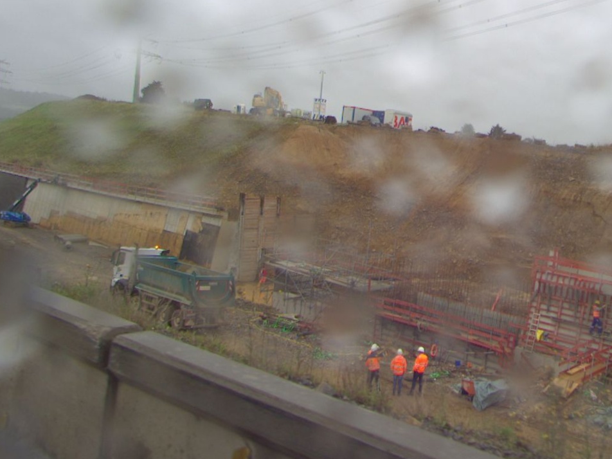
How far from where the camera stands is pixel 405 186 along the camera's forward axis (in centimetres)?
6625

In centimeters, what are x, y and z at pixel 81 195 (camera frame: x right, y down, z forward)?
(-2463, -382, 7784)

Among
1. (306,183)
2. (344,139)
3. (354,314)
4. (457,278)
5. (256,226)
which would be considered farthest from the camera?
(344,139)

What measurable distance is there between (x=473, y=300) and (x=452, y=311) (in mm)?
3268

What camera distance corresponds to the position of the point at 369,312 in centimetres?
4369

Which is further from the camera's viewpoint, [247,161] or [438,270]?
[247,161]

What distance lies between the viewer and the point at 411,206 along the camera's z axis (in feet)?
205

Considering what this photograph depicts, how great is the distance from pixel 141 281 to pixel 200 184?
30.1 meters

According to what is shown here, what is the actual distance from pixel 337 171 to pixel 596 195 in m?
26.7

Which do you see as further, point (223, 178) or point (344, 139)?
point (344, 139)

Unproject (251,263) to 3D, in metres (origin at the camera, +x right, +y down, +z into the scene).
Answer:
(-4.67, 2.97, 59.56)

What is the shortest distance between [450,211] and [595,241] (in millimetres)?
13788

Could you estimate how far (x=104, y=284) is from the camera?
47381 mm

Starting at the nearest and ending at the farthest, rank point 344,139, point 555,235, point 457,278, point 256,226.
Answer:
point 457,278, point 555,235, point 256,226, point 344,139

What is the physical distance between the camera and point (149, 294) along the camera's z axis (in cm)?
3749

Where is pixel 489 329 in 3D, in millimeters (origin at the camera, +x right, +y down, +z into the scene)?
(11575, 6154, 39187)

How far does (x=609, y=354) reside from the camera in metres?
31.3

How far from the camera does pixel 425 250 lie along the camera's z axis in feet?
185

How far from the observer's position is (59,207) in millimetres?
81985

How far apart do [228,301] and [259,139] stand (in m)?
40.9

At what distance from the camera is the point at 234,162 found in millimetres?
69839

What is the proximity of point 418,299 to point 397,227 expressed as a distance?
18.3 metres

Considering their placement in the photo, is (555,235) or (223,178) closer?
(555,235)
